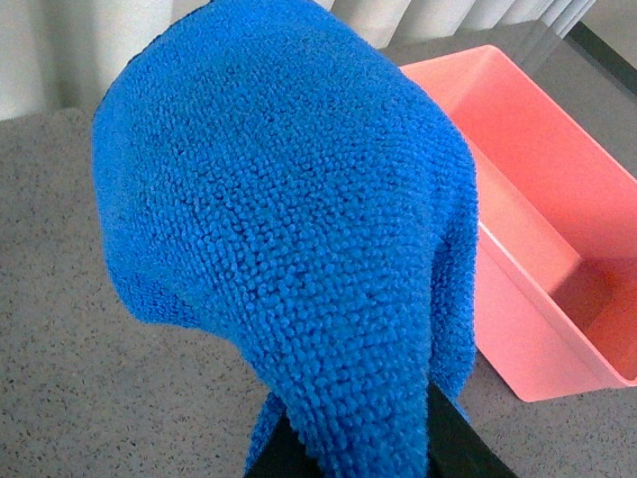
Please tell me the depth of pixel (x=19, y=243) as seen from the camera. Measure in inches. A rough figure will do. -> About 13 inches from the camera.
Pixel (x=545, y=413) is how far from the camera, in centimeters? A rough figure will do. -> About 39 centimeters.
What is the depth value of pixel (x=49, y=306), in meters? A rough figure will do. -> It's 0.31 meters away.
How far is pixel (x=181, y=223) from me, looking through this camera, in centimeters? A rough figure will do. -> Pixel (x=181, y=223) sits about 8 centimeters away.
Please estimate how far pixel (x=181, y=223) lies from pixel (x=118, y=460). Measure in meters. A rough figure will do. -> About 0.26 meters, straight-line.
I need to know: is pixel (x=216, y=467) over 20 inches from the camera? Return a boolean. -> False
